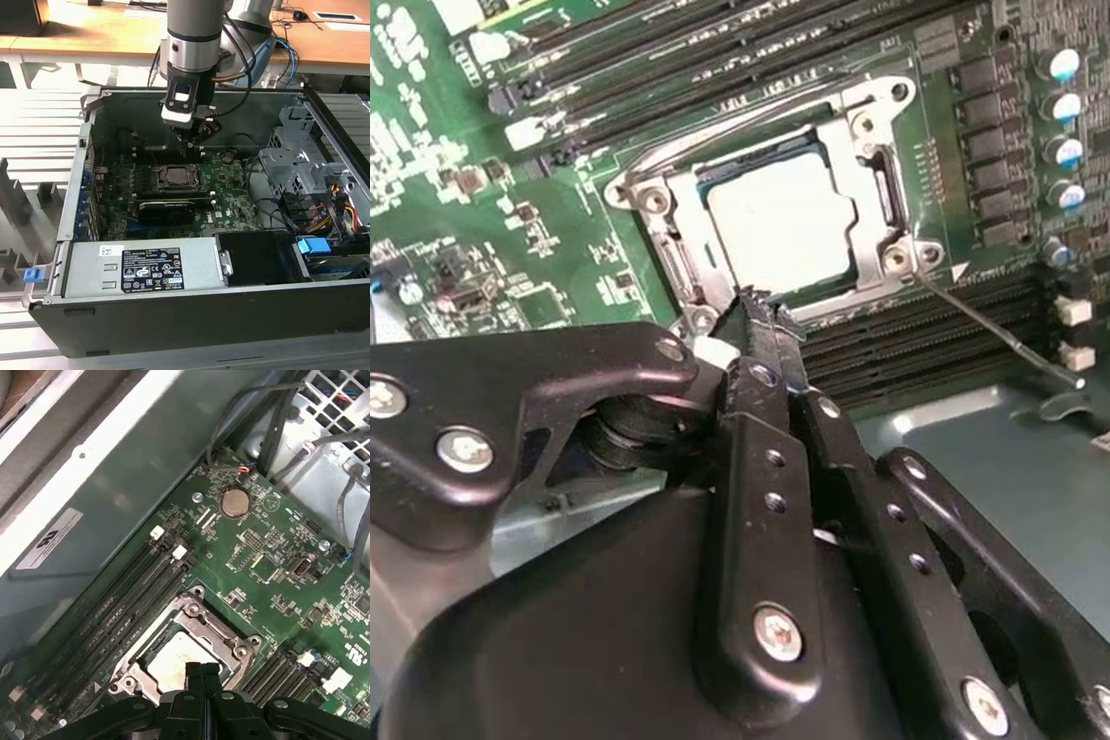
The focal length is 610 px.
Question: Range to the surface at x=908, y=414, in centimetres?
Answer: 25.1 cm.

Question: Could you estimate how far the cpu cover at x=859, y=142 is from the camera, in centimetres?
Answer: 19.3 cm.

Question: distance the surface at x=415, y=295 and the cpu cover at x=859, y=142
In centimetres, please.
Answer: 16.5 cm.

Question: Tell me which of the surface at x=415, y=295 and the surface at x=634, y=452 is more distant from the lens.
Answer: The surface at x=415, y=295.

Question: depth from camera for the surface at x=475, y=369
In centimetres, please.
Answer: 8.1 cm.

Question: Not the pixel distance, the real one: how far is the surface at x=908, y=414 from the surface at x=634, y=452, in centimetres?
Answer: 16.8 cm.

